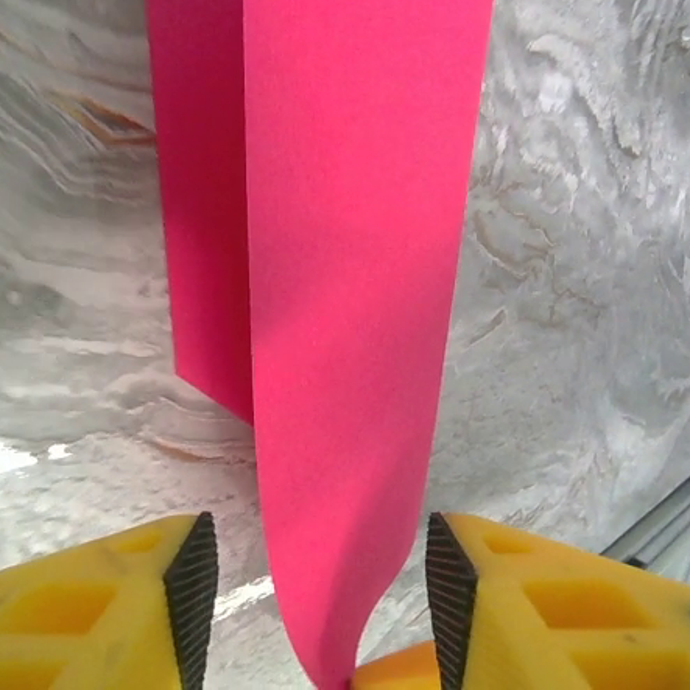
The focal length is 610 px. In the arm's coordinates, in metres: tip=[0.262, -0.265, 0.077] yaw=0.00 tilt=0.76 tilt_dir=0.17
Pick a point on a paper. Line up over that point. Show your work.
Paper: pixel (365, 35)
Where the gripper would land: (120, 402)
Offset right in the image ~ 0.046 m
Offset up in the image ~ 0.078 m
Image right, in the arm's axes = (cos(yaw), sin(yaw)) = (cos(0.00), sin(0.00)) = (1.000, 0.000)
Image up, in the arm's axes = (-sin(yaw), cos(yaw)) = (0.000, 1.000)
Move = offset right * image right + offset up * image up = 0.046 * (1.000, 0.000) + 0.078 * (0.000, 1.000) = (0.046, 0.078) m
Target = tip + move = (0.262, -0.265) + (0.046, 0.078) = (0.308, -0.187) m
Length of the move = sqrt(0.046**2 + 0.078**2) = 0.091 m
Lined up already (within 0.02 m)? 0.091 >= 0.02, so no
